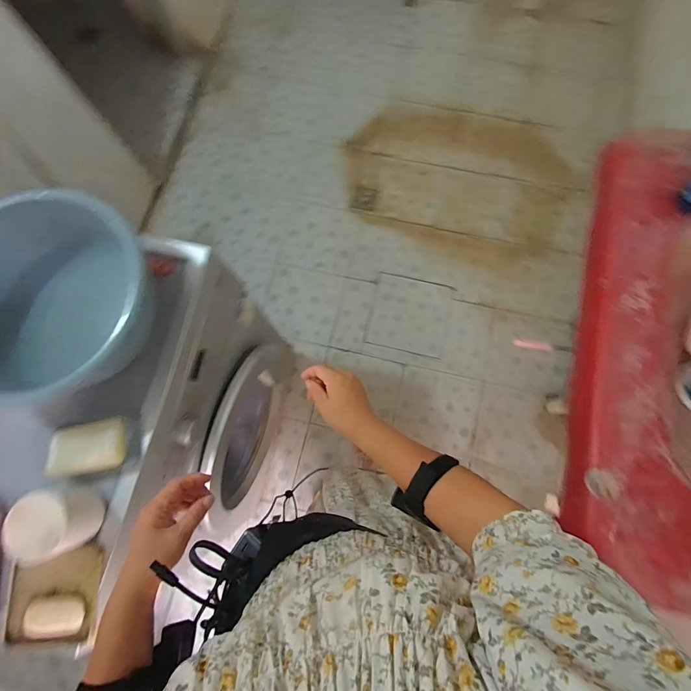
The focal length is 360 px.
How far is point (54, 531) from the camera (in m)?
0.435
